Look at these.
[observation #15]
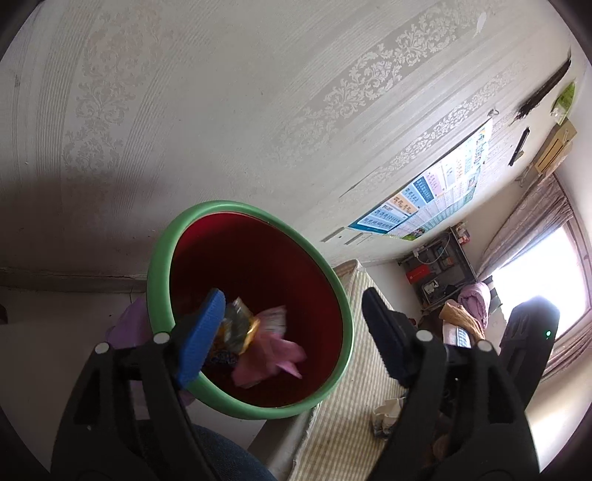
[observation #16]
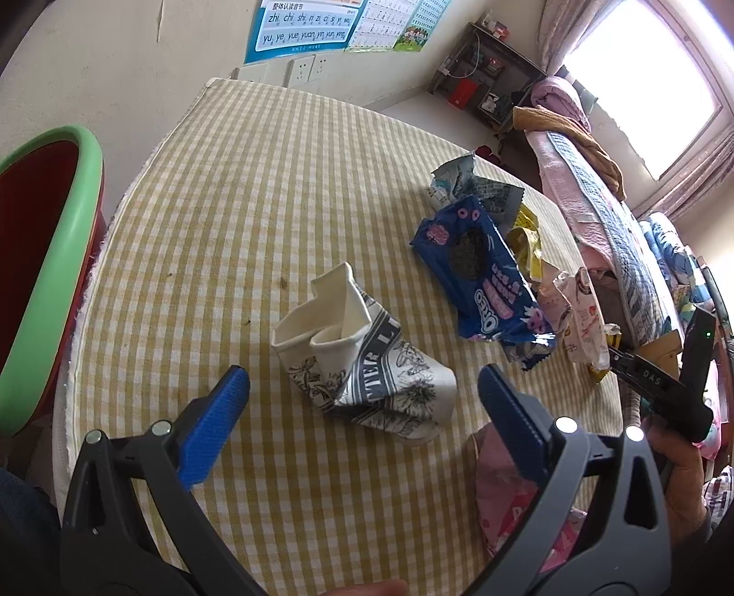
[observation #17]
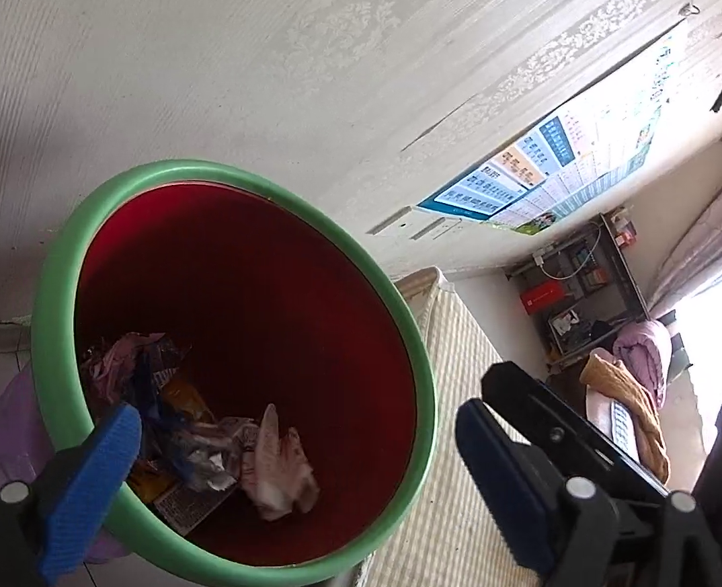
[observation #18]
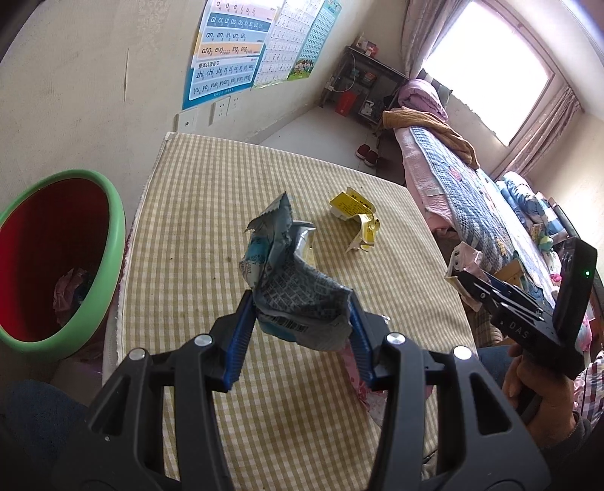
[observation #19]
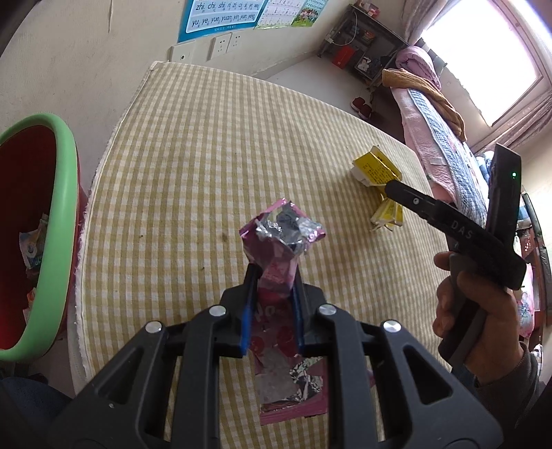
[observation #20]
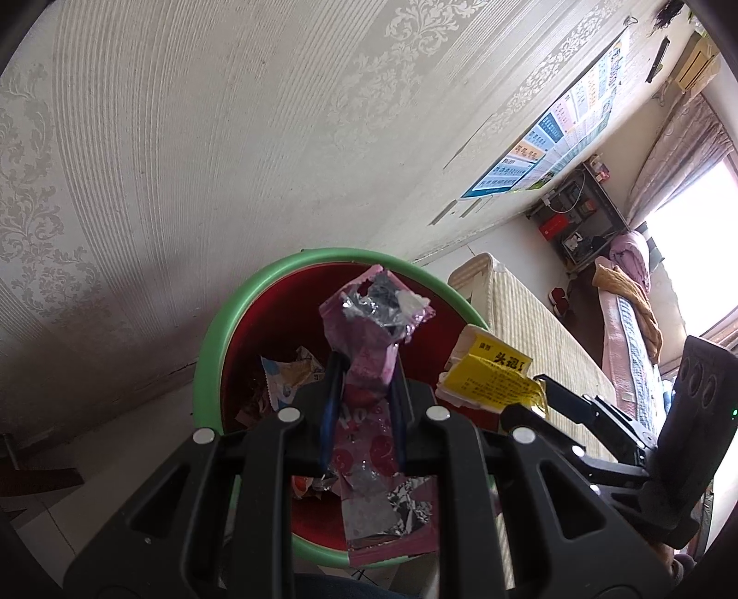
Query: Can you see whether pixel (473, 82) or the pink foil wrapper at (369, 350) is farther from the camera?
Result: pixel (473, 82)
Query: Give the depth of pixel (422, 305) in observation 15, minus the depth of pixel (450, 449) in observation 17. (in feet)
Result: 6.3
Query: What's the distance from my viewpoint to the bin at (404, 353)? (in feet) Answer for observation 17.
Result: 1.0
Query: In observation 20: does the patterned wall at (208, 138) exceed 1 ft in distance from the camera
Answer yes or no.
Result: No
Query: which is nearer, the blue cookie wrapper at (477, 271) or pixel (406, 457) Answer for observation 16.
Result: pixel (406, 457)
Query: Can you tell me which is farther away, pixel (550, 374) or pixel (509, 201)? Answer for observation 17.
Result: pixel (550, 374)
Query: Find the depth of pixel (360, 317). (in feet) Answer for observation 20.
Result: 0.3
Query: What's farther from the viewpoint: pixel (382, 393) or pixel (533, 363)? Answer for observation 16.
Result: pixel (533, 363)
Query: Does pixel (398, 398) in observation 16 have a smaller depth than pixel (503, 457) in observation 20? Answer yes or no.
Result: No
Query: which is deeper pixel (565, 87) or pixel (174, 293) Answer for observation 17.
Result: pixel (565, 87)
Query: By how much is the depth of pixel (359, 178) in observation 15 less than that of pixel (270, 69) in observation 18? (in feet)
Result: 1.2
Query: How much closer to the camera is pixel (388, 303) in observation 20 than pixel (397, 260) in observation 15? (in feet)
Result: 7.2
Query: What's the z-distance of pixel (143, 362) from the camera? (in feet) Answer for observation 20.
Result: 1.0
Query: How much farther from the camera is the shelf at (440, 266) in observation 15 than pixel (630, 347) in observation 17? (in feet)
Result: 1.1
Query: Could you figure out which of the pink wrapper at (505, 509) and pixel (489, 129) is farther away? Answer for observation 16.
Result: pixel (489, 129)
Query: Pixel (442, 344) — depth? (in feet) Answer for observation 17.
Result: 1.3
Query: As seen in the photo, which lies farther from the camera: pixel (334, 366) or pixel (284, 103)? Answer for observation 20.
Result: pixel (284, 103)
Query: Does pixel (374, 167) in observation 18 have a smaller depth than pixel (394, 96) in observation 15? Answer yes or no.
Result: No
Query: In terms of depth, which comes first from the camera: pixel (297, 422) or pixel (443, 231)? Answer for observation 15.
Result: pixel (297, 422)
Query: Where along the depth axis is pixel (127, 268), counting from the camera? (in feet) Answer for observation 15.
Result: 1.3
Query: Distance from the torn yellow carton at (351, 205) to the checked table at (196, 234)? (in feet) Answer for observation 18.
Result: 0.7
